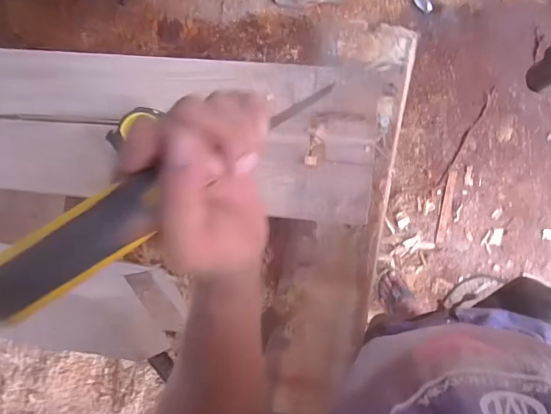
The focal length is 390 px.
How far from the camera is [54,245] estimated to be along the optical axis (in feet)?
0.556

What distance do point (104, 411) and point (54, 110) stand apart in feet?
1.392

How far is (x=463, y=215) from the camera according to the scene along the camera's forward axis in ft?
3.968

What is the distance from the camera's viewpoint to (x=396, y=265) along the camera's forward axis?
4.041ft

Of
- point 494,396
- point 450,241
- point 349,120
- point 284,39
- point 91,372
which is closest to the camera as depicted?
point 494,396

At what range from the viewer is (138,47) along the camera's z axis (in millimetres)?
1573

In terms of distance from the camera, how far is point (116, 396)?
1.931ft

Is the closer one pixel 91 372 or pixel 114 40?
pixel 91 372

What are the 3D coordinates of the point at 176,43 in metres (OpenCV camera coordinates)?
(-0.339, -0.581, 1.529)

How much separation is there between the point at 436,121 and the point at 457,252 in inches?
17.18

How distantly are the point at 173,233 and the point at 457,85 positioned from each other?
1.308 m

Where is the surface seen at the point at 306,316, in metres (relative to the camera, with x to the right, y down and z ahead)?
(0.042, 0.142, 0.494)

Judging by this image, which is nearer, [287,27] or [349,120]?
[349,120]

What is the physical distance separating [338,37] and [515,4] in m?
1.082

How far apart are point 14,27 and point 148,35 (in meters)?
0.616

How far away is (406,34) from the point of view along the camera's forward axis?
50.8 centimetres

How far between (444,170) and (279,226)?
2.945 ft

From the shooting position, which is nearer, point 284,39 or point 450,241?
point 450,241

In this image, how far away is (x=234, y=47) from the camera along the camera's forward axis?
1.472 metres

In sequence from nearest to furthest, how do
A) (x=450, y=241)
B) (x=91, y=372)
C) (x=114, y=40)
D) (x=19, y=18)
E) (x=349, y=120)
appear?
1. (x=349, y=120)
2. (x=91, y=372)
3. (x=450, y=241)
4. (x=114, y=40)
5. (x=19, y=18)

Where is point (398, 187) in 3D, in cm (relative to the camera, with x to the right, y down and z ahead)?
(41.5, -6.3, 125.5)

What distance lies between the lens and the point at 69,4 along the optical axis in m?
1.702

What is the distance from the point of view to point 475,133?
3.980 feet
